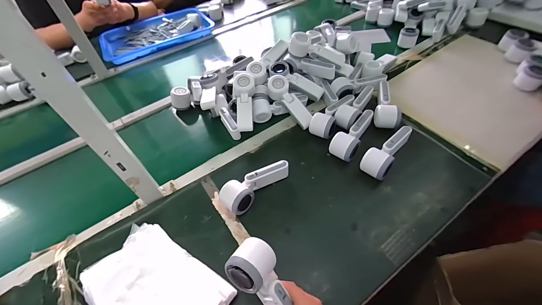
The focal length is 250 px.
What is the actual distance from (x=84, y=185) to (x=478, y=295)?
1873 millimetres

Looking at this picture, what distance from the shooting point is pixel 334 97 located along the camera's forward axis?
704 millimetres

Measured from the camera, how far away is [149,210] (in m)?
0.554

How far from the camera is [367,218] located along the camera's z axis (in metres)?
0.512

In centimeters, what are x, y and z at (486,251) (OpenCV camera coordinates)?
(57.3, 26.3, 67.6)

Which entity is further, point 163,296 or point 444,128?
point 444,128

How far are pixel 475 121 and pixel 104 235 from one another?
0.977 meters

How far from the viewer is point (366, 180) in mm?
569

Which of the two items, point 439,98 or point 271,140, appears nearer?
point 271,140

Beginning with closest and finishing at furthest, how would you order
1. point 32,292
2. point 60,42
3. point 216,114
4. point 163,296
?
point 163,296, point 32,292, point 216,114, point 60,42

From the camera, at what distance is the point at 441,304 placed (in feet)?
1.889

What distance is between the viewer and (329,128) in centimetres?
62.3

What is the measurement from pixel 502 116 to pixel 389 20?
54.2 cm

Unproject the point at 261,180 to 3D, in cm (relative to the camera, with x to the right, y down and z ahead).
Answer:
(-2.2, 6.2, 56.3)

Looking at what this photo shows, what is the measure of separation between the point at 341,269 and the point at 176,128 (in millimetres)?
586

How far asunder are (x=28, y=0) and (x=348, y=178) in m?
1.602

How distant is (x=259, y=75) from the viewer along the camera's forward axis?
0.728m

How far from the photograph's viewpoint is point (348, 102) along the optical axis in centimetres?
67.9

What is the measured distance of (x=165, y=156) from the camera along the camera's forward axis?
2.249ft

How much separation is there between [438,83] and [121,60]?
123.4cm

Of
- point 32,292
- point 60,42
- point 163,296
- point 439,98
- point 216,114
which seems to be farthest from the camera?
point 60,42

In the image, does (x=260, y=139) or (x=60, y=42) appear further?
(x=60, y=42)

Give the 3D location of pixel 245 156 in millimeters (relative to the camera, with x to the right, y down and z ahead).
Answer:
(-63, 9, 643)
